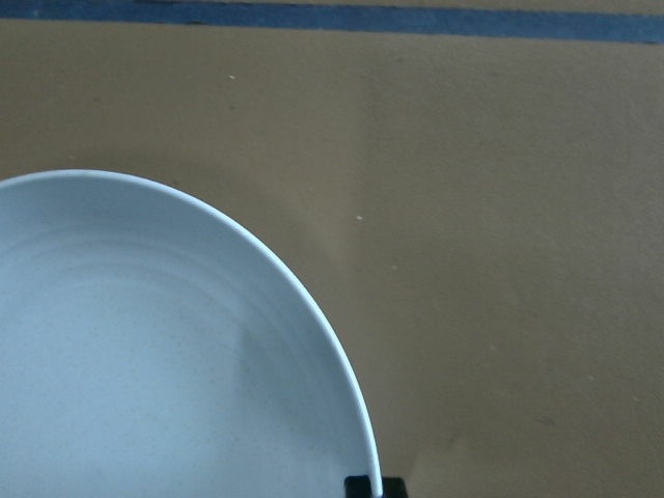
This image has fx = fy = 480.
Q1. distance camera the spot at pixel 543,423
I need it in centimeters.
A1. 16.5 centimeters.

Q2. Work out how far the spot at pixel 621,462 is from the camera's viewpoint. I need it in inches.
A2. 6.3 inches.

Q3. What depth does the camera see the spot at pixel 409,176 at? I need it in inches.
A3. 7.0 inches.

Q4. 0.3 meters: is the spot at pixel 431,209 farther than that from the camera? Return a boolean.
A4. False

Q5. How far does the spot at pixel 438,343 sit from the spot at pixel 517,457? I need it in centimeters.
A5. 4.6 centimeters.

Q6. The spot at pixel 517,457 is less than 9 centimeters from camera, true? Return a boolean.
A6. False

